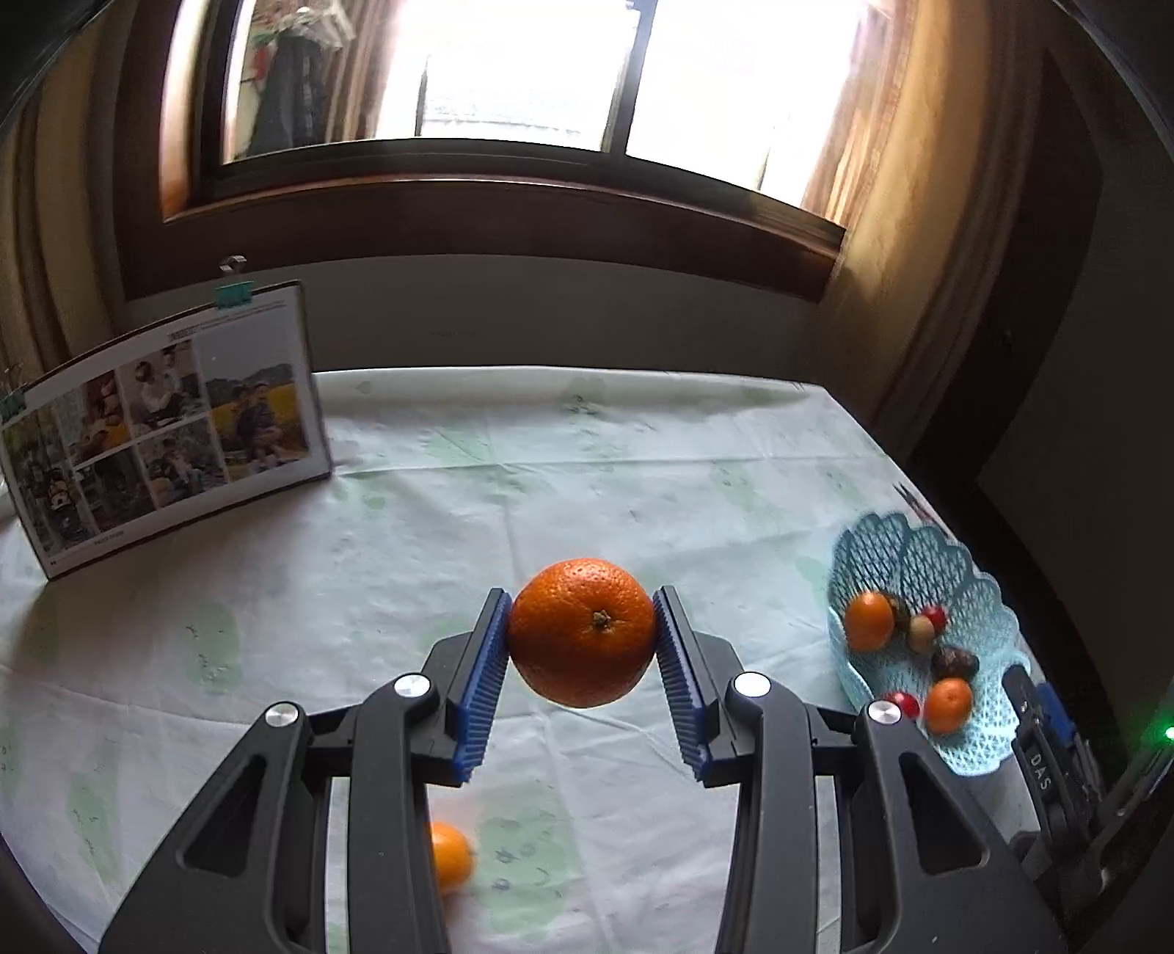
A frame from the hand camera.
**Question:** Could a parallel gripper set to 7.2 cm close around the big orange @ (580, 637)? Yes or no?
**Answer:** yes

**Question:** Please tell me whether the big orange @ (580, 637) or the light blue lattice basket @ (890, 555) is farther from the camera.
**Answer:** light blue lattice basket

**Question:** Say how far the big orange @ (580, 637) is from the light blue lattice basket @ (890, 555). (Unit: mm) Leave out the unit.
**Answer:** 319

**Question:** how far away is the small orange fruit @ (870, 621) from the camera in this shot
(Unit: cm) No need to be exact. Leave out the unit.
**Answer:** 24

